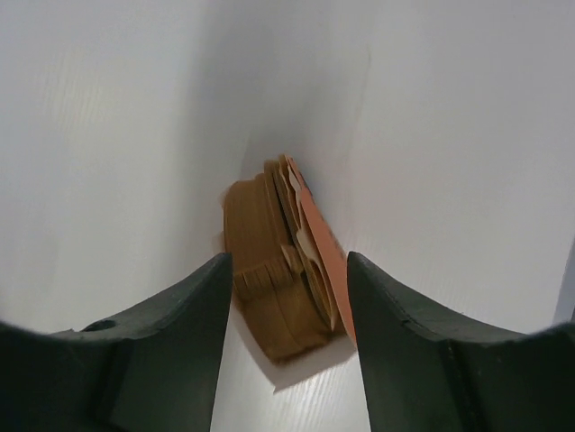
| point (480, 245) z distance from camera (centimetres) | 31.5 |
| foreground pick, the orange box at (269, 261) vs point (168, 377) | point (168, 377) |
| point (422, 326) camera distance (centimetres) | 7.1 |
| point (169, 401) camera depth (centimetres) | 7.3 |
